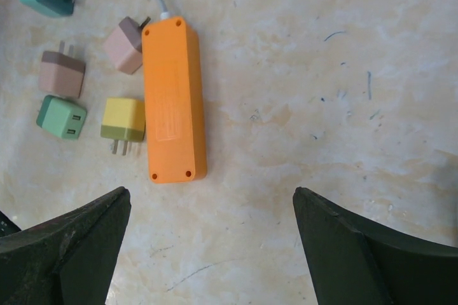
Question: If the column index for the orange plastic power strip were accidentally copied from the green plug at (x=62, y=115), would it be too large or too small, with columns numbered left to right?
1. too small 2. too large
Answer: 1. too small

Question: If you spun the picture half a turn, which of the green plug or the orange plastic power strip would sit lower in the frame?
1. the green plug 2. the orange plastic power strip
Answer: 2. the orange plastic power strip

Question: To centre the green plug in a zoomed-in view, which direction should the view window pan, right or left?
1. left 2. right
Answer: 1. left

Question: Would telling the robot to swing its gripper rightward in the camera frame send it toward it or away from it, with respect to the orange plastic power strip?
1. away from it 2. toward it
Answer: 1. away from it

